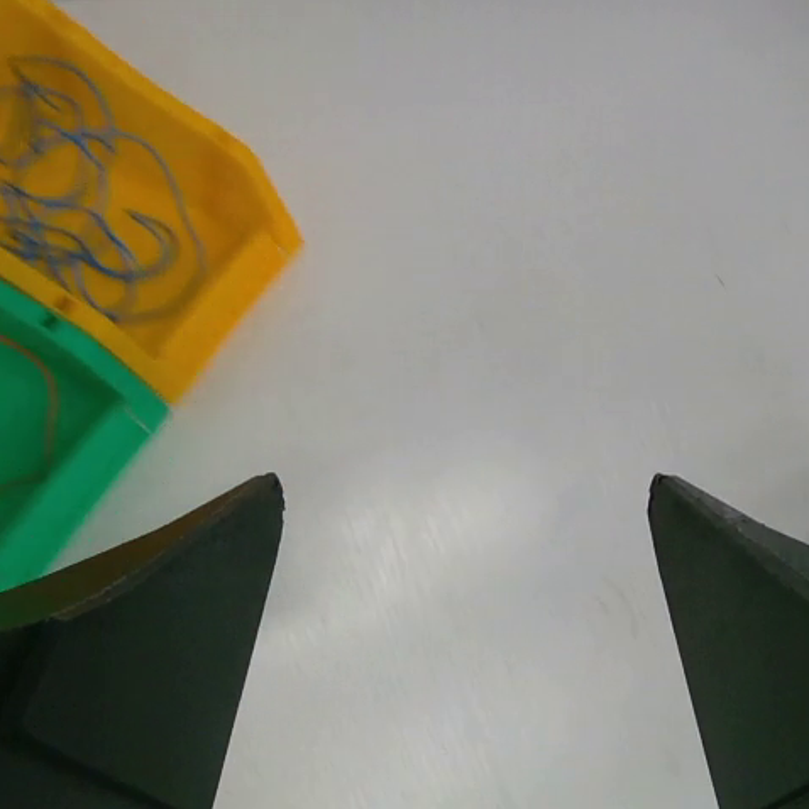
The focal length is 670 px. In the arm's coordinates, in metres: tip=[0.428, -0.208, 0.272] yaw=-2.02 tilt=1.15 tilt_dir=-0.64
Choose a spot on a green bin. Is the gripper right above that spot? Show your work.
Green bin: pixel (87, 479)
Going straight down, the gripper lands at: (298, 538)
Error right in the image ≈ -0.106 m
Error up in the image ≈ 0.023 m
Image right, in the arm's axes = (cos(yaw), sin(yaw)) = (cos(-2.02), sin(-2.02)) = (-0.434, -0.901)
Image up, in the arm's axes = (-sin(yaw), cos(yaw)) = (0.901, -0.434)
Move = error right * image right + error up * image up = -0.106 * (-0.434, -0.901) + 0.023 * (0.901, -0.434) = (0.067, 0.086) m
New position = tip + move = (0.428, -0.208) + (0.067, 0.086) = (0.495, -0.122) m
Distance to move = sqrt(0.067^2 + 0.086^2) = 0.109 m
Lined up (within 0.02 m)? 0.109 >= 0.02, so no
